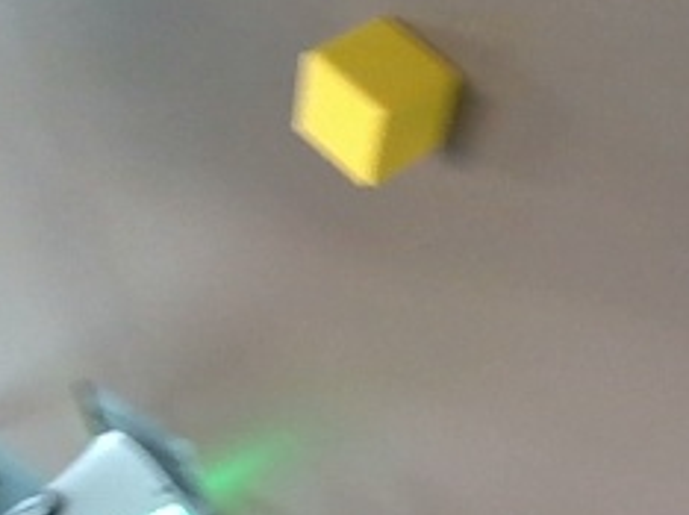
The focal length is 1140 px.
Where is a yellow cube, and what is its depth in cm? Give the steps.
Location: (378, 98)
Opposite edges: (322, 45), (432, 155)
Size in pixels = sqrt((432 - 322)**2 + (155 - 45)**2) = 156 px
Actual size ~ 7.1 cm
Depth = focal length * actual size / size in pixels = 1140 * 7.1 / 156 = 51.9 cm
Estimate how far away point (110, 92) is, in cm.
76.7
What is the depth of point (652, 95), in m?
0.448
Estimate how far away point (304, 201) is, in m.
0.670
